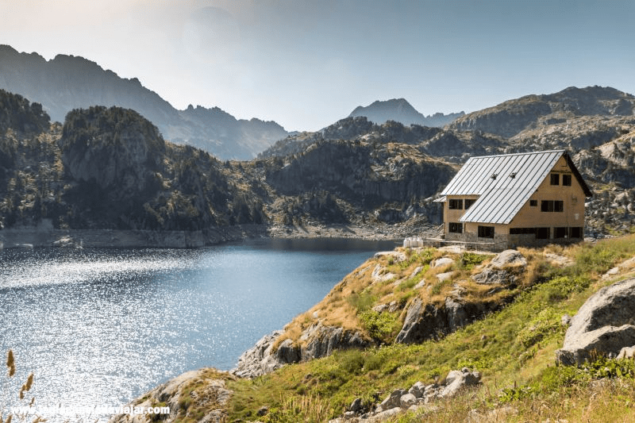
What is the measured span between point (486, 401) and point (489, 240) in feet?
114

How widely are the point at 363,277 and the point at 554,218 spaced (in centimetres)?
2224

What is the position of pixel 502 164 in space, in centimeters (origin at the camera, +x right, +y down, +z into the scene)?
(2245, -570, 5250)

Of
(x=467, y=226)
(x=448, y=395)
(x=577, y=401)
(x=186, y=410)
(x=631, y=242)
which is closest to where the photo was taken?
(x=577, y=401)

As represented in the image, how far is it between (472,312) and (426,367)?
6.83 metres

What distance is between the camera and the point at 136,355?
233 feet

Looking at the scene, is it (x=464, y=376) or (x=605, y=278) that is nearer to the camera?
(x=464, y=376)

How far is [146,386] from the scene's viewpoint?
59.2m

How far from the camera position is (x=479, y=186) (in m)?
52.7

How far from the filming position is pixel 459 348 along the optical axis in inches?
1067

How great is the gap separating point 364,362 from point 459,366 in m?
6.71

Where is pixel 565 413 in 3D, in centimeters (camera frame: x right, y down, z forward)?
(596, 484, 1037)

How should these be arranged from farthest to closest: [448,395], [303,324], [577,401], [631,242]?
1. [303,324]
2. [631,242]
3. [448,395]
4. [577,401]

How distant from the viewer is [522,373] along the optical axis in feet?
61.6

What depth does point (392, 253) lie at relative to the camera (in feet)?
157

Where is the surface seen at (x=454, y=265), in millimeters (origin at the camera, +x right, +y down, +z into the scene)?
(11580, 4565, 36500)

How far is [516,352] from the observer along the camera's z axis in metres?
23.9

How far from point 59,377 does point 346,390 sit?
53.0 m

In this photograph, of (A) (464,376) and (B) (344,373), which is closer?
(A) (464,376)

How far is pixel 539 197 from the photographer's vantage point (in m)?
46.8

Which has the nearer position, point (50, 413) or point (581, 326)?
point (581, 326)

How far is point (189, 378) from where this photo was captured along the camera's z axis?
101ft

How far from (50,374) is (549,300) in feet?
215
